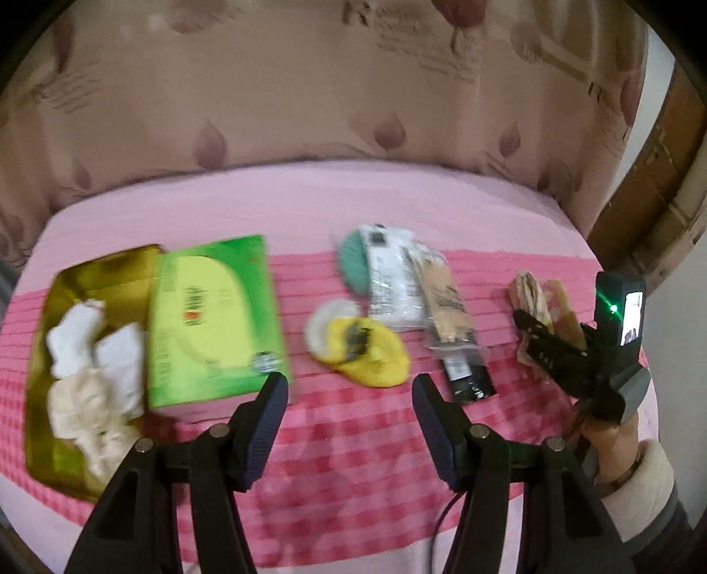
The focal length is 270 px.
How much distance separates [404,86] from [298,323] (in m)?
0.35

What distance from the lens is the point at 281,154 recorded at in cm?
36.7

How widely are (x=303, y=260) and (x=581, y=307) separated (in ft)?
1.39

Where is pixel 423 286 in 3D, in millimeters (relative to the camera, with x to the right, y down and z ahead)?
(69, -16, 244)

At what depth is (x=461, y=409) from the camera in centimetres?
8.7

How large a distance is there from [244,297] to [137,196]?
1.149 ft

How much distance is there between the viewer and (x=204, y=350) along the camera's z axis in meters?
0.15

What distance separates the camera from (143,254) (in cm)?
21.2

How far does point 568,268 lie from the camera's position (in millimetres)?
365

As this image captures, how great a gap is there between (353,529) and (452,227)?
1.222 ft

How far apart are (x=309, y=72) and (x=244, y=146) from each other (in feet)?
0.48

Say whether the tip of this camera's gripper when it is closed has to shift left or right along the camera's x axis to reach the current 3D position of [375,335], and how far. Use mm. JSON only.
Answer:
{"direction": "right", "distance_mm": 21}

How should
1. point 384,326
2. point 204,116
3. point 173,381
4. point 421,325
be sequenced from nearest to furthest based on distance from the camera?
point 173,381 → point 384,326 → point 421,325 → point 204,116

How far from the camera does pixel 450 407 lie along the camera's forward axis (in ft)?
0.29

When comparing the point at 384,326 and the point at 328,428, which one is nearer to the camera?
the point at 328,428

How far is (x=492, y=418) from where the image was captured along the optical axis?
21.2 centimetres

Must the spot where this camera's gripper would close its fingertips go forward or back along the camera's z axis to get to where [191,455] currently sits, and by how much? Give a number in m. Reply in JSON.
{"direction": "back", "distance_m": 0.071}

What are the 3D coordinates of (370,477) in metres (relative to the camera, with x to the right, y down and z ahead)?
(0.017, 0.133, 0.177)

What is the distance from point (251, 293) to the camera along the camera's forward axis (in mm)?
181

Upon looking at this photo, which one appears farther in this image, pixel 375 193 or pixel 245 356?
pixel 375 193

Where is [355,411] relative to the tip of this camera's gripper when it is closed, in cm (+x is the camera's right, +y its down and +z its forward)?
(0.6, 5.2, 7.5)

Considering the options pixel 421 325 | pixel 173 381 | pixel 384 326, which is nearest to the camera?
pixel 173 381

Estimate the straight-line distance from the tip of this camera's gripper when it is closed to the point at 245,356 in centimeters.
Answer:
6.8

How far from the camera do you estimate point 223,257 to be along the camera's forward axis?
0.19 metres

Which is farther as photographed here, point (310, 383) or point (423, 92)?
point (423, 92)

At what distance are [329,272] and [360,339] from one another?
0.325 ft

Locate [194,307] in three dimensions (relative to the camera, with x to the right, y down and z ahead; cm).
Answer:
(-10.6, 0.3, 16.5)
